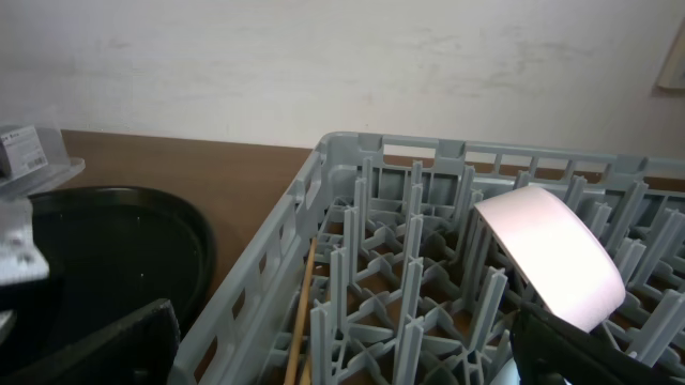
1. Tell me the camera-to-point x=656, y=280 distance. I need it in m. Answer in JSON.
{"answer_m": 0.337}
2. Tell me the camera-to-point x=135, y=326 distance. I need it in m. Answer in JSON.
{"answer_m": 0.078}
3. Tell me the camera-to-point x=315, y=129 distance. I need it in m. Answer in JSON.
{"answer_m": 0.638}
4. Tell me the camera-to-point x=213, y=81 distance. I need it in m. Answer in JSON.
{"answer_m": 0.629}
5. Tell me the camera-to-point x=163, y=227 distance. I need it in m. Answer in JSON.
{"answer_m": 0.424}
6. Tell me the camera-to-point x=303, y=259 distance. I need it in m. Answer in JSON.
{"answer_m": 0.331}
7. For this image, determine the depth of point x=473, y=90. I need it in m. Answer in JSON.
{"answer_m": 0.561}
